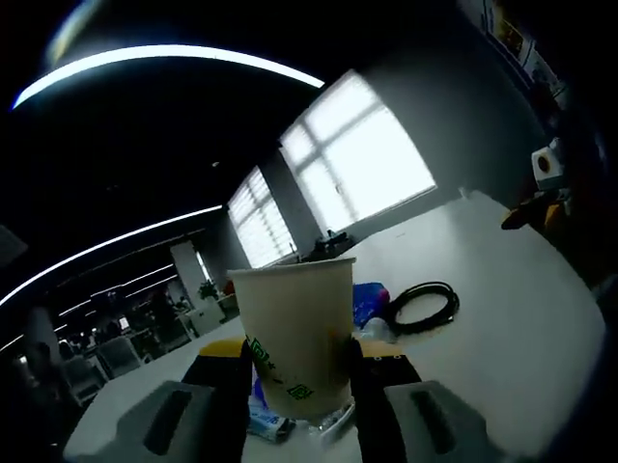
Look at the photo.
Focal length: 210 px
[request] is the spot at pixel <335, 194> behind the spot at pixel <338, 274> depth-wise
Yes or no?
[reply] Yes.
[request] distance from the spot at pixel <295, 169> to the spot at pixel <350, 141>? Use cm.
[reply] Approx. 112cm.
[request] Which sits in front relative to the camera, the spot at pixel <426, 191> or the spot at pixel <412, 313>?
[reply] The spot at pixel <412, 313>.
[request] Range to the spot at pixel <295, 169>? Use cm.
[reply] Approx. 328cm.
